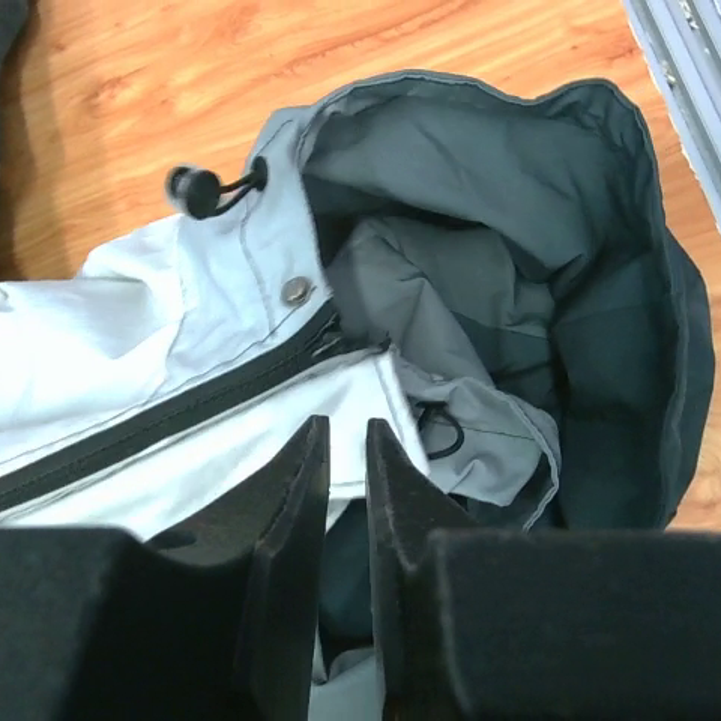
the hood @ x=558, y=301 forward offset from the jaw tips along the gripper's axis = 12 cm
sideways offset of the zipper @ x=120, y=437 from fingertips = left 9 cm
remaining gripper advance to the zipper @ x=120, y=437 = 4 cm
end effector lateral offset to the hood @ x=558, y=301 = right 10 cm
